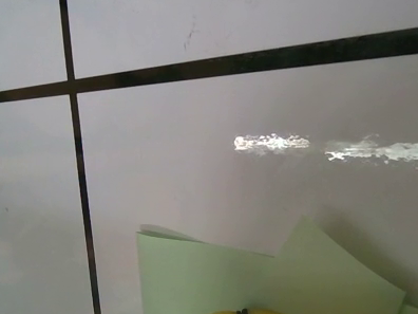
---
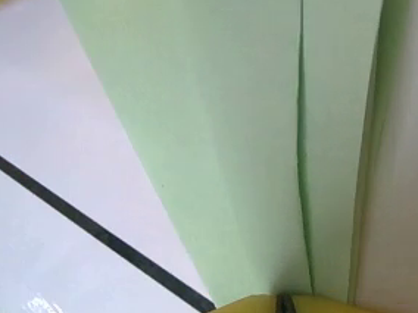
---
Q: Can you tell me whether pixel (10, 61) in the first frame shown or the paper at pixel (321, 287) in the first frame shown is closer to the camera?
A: paper at pixel (321, 287) in the first frame shown
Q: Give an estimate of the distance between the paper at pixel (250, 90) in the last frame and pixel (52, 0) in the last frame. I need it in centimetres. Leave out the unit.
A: 5.2
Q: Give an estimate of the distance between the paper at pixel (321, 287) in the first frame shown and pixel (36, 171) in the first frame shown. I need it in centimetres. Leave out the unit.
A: 10.7
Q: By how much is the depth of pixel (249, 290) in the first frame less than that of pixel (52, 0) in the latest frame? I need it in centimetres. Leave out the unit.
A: 2.5
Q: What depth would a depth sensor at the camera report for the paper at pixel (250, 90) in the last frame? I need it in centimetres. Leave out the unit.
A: 8.5
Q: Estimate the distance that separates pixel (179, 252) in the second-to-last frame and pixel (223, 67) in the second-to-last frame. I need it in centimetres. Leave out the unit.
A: 4.7
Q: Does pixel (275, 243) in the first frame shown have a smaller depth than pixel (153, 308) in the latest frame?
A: yes
